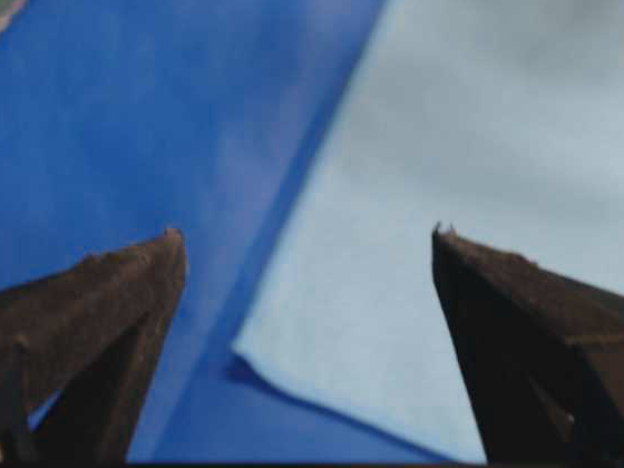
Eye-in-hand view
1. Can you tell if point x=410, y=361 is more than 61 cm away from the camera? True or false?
false
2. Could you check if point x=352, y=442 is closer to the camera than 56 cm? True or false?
true
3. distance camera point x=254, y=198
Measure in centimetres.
27.9 cm
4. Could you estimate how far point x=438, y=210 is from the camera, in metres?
0.278 m
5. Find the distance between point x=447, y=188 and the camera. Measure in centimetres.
28.3 cm
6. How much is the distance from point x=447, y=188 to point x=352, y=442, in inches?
4.2 in
